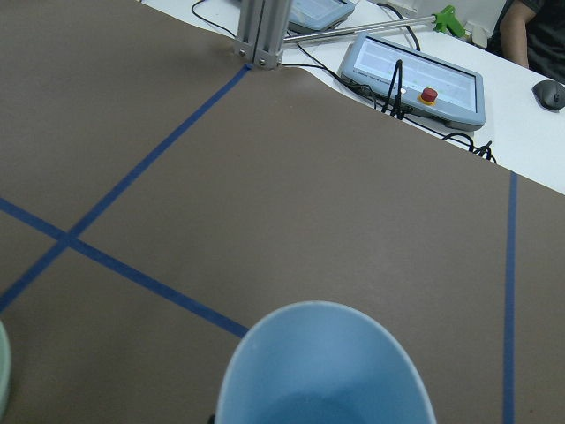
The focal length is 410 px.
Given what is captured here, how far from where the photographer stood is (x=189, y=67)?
0.55 metres

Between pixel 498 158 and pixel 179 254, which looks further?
pixel 498 158

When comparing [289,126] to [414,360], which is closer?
[414,360]

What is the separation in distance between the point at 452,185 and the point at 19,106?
50.8 centimetres

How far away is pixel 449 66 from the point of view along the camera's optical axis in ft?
2.96

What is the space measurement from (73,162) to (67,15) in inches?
11.44

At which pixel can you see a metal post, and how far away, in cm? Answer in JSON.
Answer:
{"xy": [263, 35], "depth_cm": 55.8}

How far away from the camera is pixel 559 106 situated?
95.2 cm

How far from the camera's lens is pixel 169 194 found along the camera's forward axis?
15.84 inches

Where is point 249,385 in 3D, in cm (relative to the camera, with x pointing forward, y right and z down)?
(16.3, -1.3, 7.0)

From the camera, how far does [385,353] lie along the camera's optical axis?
0.17 meters

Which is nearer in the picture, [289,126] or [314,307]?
[314,307]

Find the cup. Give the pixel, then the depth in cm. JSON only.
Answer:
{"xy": [327, 363], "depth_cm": 18.0}

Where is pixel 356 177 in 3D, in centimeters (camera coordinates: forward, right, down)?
(48.2, 8.7, -3.8)

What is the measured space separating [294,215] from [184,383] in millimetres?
193

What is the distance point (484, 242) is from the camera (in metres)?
0.46

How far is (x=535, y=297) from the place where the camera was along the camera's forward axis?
42.5cm

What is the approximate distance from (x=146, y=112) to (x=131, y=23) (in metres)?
0.20

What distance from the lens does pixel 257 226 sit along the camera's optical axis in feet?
1.32
